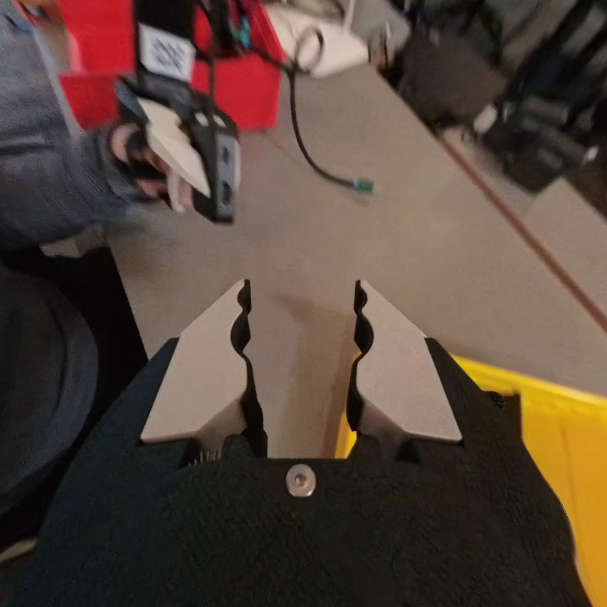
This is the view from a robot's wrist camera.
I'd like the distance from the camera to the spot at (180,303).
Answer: 32.5cm.
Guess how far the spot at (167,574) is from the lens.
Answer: 3.9cm.
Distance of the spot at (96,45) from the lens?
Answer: 41.7cm.
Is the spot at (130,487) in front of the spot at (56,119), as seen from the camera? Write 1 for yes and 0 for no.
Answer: 1
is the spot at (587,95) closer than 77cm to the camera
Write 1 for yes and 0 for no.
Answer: 0
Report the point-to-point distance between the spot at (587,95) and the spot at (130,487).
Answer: 237.0cm.
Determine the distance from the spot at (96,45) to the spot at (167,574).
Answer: 67.7cm.
